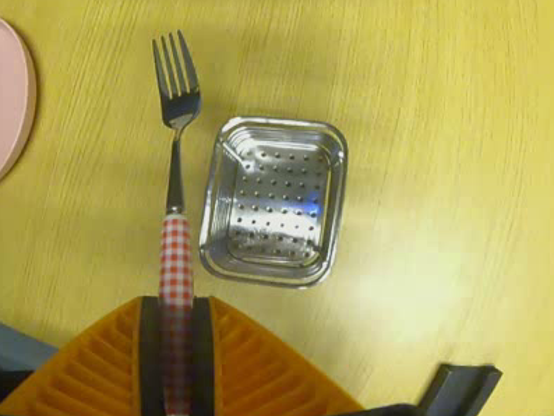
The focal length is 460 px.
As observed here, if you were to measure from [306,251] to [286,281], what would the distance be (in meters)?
0.028

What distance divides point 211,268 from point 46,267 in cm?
15.1

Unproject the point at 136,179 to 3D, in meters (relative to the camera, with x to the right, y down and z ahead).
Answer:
(-0.112, -0.025, 0.354)

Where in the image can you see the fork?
[176,122]

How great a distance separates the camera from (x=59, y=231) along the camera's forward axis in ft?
1.176

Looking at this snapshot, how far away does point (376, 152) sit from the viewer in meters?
0.338

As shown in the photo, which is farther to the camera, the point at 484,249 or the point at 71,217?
the point at 71,217

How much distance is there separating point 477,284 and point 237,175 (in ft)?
0.690

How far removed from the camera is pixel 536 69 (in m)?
0.328

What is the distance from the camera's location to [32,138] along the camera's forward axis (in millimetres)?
361

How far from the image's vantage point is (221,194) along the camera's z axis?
0.328m

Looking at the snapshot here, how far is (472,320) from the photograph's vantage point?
32.6 cm

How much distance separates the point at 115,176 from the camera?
1.166 feet

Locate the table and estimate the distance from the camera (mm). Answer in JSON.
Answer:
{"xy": [463, 66], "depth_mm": 333}

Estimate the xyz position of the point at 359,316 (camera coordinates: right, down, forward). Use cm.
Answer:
(6.4, 9.4, 33.5)

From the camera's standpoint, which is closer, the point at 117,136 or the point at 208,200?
the point at 208,200

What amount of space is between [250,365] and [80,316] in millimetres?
298

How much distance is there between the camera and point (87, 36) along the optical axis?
359 millimetres

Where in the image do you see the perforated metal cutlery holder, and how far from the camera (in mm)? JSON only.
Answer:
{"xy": [274, 200], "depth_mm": 334}
